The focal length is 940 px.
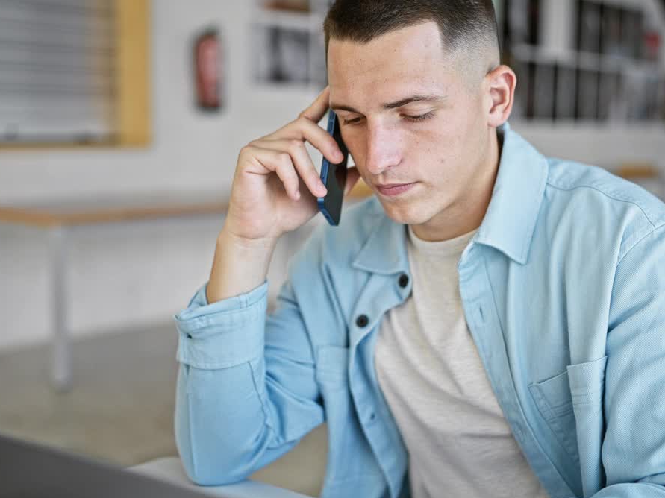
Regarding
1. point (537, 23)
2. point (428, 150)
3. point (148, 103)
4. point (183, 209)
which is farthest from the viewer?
point (537, 23)

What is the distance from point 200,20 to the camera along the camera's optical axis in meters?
5.39

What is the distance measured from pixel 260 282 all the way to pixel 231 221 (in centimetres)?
10

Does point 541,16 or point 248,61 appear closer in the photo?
point 248,61

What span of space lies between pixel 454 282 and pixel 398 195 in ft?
0.58

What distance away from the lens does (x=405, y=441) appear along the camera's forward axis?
4.53 ft

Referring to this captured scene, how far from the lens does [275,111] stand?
232 inches

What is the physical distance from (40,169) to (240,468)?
12.3 ft

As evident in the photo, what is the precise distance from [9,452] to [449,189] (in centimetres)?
66

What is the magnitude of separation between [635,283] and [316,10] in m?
5.27

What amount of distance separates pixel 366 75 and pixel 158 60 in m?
4.24

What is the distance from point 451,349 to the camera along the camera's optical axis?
1.27 m

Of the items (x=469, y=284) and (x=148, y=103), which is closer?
(x=469, y=284)

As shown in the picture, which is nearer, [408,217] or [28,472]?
[28,472]

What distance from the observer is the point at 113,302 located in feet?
16.7

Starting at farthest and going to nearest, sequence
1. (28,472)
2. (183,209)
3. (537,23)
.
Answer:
(537,23) → (183,209) → (28,472)

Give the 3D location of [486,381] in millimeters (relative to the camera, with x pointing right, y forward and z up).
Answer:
(207, 1252, -177)

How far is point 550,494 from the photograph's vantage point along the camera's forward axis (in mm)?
1230

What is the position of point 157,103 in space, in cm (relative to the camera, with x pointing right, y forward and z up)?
(-95, 523, 80)

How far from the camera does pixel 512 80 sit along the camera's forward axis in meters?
1.28

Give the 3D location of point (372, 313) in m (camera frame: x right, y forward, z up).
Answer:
(0.06, 1.34, -0.09)

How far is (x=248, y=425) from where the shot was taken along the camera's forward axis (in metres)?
1.28

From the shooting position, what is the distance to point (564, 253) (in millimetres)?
1153
